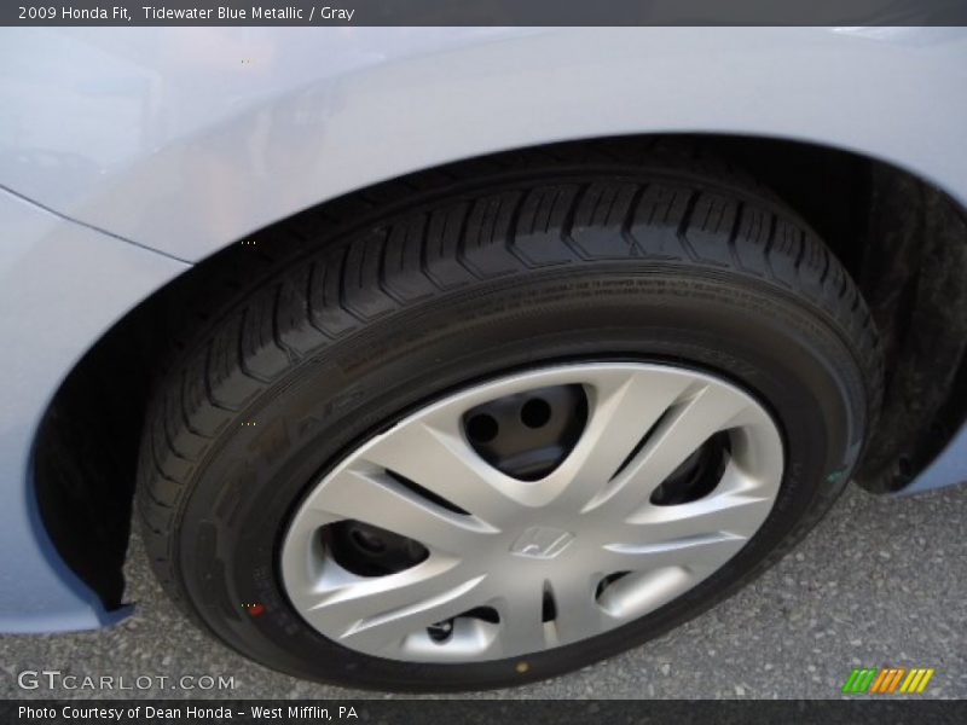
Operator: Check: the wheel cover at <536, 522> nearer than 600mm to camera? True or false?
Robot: False.
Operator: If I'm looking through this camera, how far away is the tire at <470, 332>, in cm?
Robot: About 106.1cm.
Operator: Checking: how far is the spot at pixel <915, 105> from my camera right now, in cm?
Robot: About 101.6cm.
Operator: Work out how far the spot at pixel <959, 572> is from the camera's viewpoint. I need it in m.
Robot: About 1.475m.
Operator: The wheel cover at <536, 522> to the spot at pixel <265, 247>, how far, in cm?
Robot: About 30.9cm.
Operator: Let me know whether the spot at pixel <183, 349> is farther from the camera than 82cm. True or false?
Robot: True.
